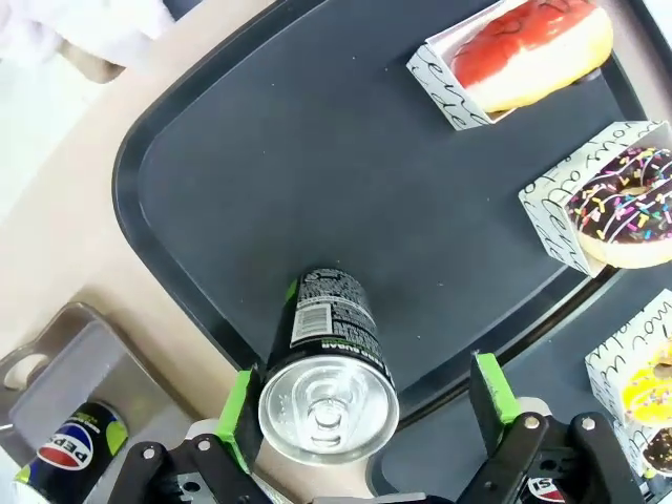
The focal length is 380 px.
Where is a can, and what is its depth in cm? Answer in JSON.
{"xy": [328, 379], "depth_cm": 12.2}
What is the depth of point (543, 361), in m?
0.256
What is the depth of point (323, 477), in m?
0.285
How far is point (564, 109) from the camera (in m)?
0.208
